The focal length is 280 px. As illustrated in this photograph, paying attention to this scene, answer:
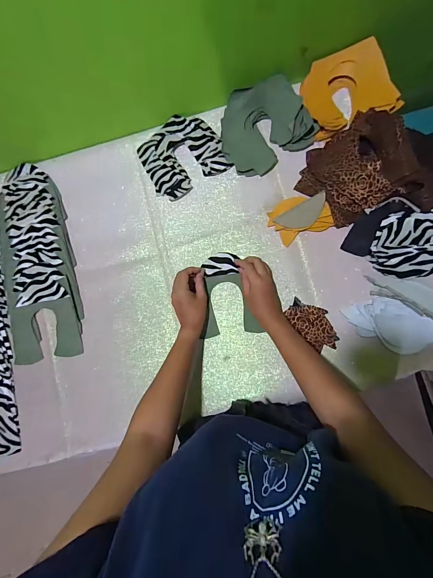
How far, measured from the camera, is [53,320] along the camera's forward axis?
1.867 ft

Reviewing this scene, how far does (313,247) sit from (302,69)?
34.4 centimetres

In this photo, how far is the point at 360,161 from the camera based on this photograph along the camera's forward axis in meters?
0.51

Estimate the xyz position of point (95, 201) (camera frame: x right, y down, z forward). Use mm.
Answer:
(-258, -185, 601)

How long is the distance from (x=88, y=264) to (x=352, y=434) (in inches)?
21.12

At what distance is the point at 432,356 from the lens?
0.48 meters

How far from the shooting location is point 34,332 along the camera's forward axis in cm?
57.0

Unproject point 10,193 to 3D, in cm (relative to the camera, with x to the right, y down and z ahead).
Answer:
(-45.3, -21.0, 62.2)

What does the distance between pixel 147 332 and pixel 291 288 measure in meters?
0.29

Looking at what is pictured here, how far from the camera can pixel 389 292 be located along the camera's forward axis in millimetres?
495

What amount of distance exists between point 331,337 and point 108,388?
0.43 metres

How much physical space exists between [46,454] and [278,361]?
46.7 cm

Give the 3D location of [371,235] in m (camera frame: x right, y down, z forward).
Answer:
(0.281, -0.096, 0.511)

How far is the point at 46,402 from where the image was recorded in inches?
21.48

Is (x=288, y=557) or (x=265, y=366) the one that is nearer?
(x=288, y=557)

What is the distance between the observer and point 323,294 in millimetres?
530

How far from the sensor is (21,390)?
556 mm

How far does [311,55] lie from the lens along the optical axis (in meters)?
0.53

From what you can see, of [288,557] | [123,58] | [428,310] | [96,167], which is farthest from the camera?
[96,167]

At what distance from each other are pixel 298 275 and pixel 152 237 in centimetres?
30.0

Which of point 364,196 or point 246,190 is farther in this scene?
point 246,190

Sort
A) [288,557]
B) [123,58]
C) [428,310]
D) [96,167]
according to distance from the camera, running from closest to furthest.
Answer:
[288,557]
[428,310]
[123,58]
[96,167]

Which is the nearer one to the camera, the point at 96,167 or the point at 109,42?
the point at 109,42
